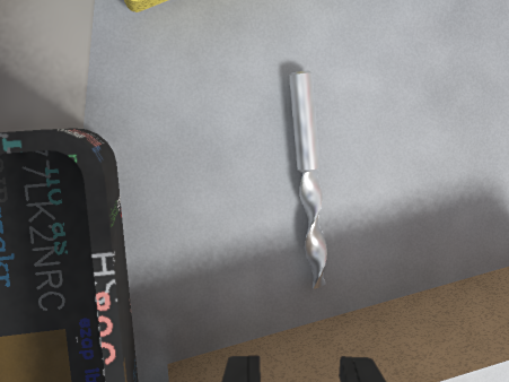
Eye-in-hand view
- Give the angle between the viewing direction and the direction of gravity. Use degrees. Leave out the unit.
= 13
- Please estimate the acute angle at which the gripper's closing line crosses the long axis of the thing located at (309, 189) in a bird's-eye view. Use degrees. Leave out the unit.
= 84
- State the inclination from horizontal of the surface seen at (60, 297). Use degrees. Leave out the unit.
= 0
